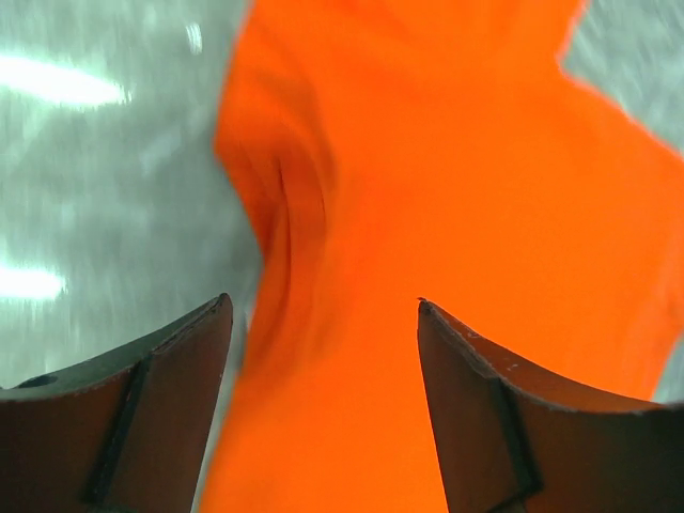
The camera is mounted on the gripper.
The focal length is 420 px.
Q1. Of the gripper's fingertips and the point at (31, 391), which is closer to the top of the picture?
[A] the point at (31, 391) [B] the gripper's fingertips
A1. B

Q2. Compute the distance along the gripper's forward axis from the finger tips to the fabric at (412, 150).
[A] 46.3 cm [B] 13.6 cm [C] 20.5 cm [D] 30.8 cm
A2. B

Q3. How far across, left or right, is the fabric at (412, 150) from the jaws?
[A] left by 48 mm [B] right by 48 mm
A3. B

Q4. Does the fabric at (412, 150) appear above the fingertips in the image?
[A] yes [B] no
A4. A

